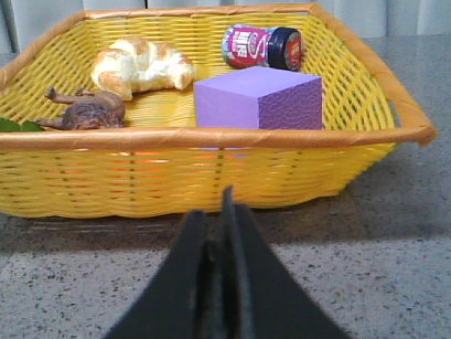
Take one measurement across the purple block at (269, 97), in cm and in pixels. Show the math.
Physical span ≈ 8.0 cm
Endpoints: (195, 97), (322, 97)
Span in pixels = 322 − 195 = 127 px
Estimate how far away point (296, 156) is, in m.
0.278
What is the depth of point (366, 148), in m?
0.278
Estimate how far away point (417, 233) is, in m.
0.307
